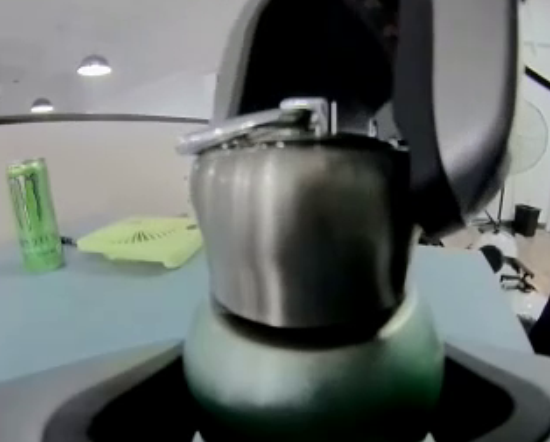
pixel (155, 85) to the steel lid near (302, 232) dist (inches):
213.9
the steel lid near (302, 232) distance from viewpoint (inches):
2.5
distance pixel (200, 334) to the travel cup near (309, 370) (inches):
1.7
